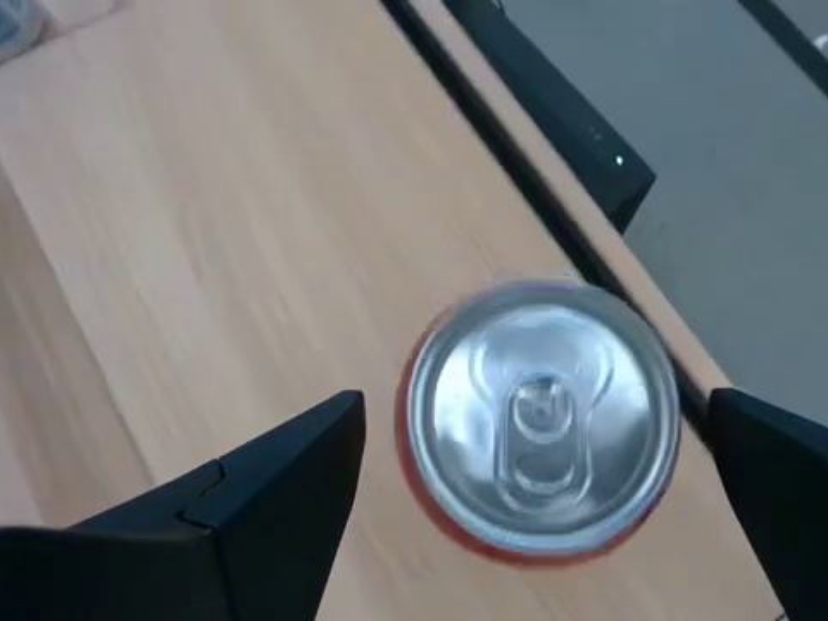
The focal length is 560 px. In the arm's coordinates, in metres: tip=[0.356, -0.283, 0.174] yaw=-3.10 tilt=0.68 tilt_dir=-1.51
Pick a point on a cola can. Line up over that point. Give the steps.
Cola can: at (551, 497)
Going straight down, the gripper lands at: (520, 456)
Error right in the picture ≈ 0.002 m
Error up in the picture ≈ -0.017 m
Picture right, in the arm's axes = (cos(yaw), sin(yaw)) = (cos(-3.10), sin(-3.10)) = (-0.999, -0.042)
Picture up, in the arm's axes = (-sin(yaw), cos(yaw)) = (0.042, -0.999)
Move = error right · picture right + error up · picture up = 0.002 · (-0.999, -0.042) + (-0.017) · (0.042, -0.999) = (-0.003, 0.017) m
Target = tip + move = (0.356, -0.283) + (-0.003, 0.017) = (0.353, -0.266) m
Length of the move = √((-0.003)² + 0.017²) = 0.017 m
Already lined up (within 0.02 m)? 0.017 < 0.02, so yes
